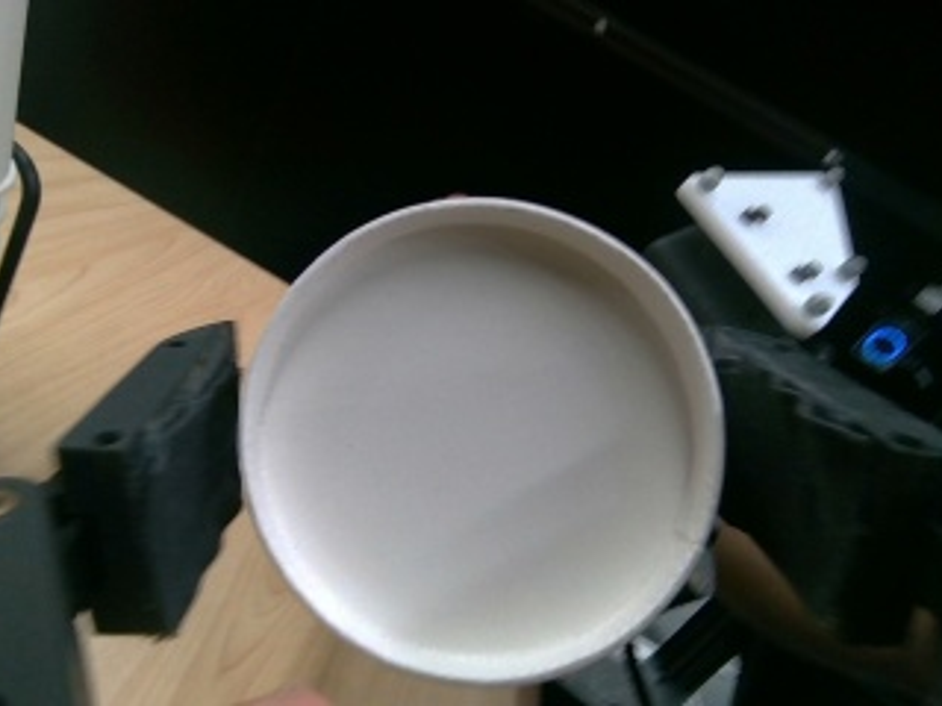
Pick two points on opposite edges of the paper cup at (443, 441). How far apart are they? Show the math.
Real span ~ 6.6 cm
Edge pixels: (242, 441), (722, 441)
Span in the image = 722 - 242 = 480 px
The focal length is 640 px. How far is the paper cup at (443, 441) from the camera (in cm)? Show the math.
Depth = focal length * real span / span in the image = 640 * 6.6 / 480 = 8.8 cm
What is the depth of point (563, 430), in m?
0.093
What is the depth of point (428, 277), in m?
0.095
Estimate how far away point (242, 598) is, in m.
0.279
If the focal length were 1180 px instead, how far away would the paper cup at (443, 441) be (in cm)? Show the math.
Depth = focal length * real span / span in the image = 1180 * 6.6 / 480 = 16.2 cm
